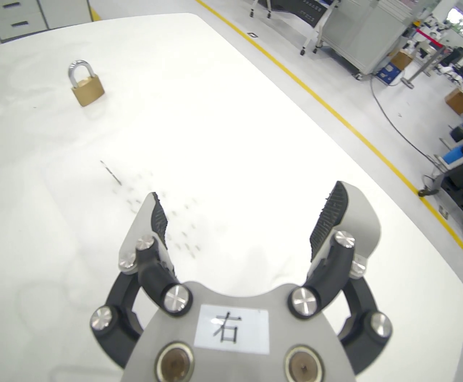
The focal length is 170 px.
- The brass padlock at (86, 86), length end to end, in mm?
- 59 millimetres
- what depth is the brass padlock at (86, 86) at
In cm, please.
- 24.5 centimetres
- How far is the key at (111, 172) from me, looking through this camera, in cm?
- 22.4 centimetres
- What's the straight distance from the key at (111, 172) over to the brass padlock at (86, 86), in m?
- 0.149 metres
